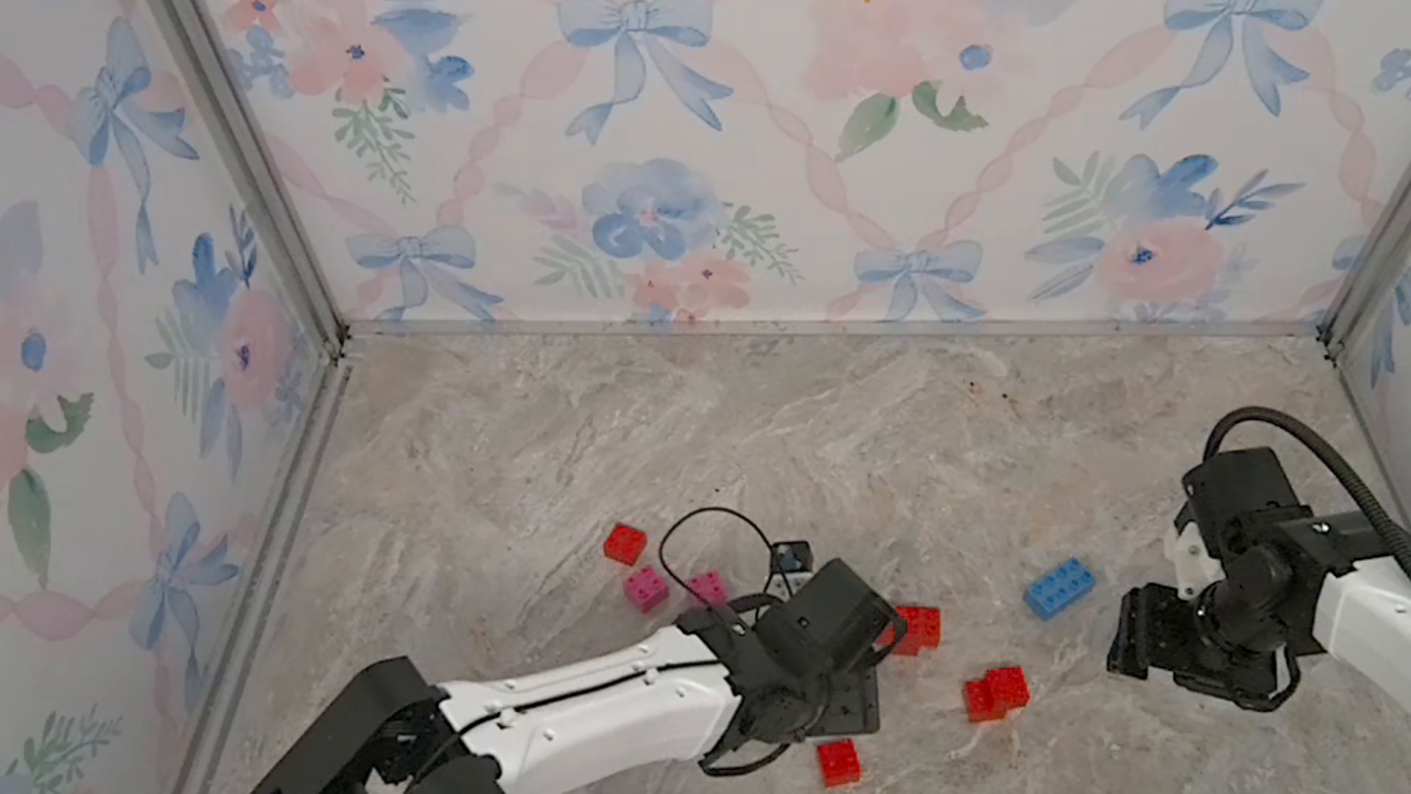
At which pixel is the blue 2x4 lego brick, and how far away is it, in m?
(1059, 589), 0.993 m
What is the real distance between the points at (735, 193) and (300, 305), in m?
0.509
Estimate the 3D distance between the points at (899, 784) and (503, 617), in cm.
39.5
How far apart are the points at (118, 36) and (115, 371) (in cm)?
28.1
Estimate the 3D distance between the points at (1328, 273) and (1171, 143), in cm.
29.0
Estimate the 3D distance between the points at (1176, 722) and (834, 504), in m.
0.377
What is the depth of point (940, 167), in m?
1.101
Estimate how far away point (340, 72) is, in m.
1.013
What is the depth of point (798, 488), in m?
1.090
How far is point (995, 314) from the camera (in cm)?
126.9
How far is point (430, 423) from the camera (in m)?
1.147
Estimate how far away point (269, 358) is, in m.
1.153
